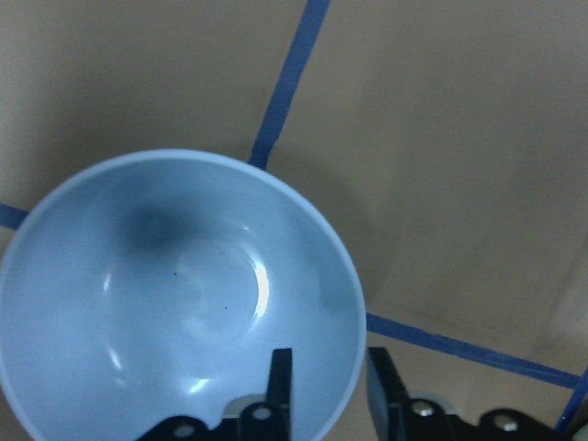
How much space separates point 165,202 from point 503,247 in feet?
0.60

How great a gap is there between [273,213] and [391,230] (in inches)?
2.62

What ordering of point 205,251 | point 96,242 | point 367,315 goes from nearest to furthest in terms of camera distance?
1. point 96,242
2. point 205,251
3. point 367,315

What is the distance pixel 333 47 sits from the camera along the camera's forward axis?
0.20 m

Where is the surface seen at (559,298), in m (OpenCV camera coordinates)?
(0.156, 0.045, 0.253)

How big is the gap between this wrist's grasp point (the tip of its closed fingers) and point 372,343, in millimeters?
84

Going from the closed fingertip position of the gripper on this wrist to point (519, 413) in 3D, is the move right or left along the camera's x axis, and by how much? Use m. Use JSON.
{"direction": "right", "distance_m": 0.043}

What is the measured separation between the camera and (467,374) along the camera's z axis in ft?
0.83

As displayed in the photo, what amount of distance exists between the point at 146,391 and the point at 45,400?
4.7 cm

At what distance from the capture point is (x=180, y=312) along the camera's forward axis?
20.9 cm

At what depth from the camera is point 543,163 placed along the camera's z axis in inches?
9.10

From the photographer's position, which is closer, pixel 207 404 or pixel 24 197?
pixel 24 197

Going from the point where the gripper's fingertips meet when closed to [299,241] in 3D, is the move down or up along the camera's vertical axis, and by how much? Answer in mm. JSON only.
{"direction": "up", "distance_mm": 48}

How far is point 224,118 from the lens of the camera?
198 mm

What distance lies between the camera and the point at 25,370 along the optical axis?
0.16 m

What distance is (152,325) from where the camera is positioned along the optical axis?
0.677 feet

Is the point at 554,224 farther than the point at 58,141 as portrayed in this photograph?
Yes

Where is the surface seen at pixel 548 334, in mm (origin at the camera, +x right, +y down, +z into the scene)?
(153, 68, 258)

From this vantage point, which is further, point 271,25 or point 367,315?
point 367,315

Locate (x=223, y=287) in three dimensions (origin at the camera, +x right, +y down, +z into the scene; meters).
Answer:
(-0.036, 0.032, 0.212)

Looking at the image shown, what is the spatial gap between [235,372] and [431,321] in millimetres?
112

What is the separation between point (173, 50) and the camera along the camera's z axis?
7.38 inches

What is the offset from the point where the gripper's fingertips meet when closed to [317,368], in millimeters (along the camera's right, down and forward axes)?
(-3, 10, 35)

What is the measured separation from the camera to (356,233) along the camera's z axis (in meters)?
0.22

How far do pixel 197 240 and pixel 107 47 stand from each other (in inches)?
3.66

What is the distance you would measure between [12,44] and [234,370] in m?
0.18

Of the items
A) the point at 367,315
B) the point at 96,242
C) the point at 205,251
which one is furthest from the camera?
the point at 367,315
